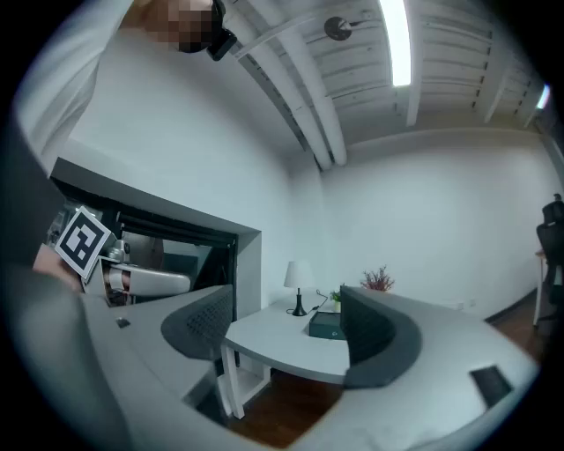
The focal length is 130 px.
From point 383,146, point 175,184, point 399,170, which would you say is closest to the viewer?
point 175,184

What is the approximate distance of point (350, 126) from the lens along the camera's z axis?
5.205 ft

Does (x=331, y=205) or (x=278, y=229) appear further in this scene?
(x=331, y=205)

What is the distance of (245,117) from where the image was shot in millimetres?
1109

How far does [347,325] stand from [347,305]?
0.045ft

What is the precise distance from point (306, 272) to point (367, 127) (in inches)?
81.76

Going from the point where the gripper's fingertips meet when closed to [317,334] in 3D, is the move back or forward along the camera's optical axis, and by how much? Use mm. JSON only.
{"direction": "forward", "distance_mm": 374}

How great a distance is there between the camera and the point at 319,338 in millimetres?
466

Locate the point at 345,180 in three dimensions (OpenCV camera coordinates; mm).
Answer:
(797, -563, 1615)

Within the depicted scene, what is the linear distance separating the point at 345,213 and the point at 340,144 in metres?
0.82

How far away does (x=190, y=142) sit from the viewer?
61.3 centimetres

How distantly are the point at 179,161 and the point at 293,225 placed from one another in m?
1.28

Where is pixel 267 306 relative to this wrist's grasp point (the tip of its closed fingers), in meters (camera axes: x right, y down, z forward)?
(-0.128, 0.606, 0.834)

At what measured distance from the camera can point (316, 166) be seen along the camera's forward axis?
1.70 meters

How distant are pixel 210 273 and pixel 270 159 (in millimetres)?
1323

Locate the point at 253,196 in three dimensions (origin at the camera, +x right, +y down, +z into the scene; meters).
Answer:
(-0.255, -0.213, 1.057)

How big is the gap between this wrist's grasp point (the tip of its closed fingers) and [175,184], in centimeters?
71.9

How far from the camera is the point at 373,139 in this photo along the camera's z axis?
55.01 inches

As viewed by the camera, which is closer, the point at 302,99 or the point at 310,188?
the point at 302,99

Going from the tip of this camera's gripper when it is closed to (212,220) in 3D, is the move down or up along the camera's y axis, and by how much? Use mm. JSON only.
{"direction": "up", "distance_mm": 67}

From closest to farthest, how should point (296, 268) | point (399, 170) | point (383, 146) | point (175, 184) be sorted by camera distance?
1. point (175, 184)
2. point (296, 268)
3. point (399, 170)
4. point (383, 146)

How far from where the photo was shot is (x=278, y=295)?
1108 mm

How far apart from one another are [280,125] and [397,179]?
1.53 m

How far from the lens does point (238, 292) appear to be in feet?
3.29

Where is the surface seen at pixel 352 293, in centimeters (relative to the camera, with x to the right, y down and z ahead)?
(4.2, 4.4, 7.2)

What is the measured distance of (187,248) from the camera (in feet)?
3.16
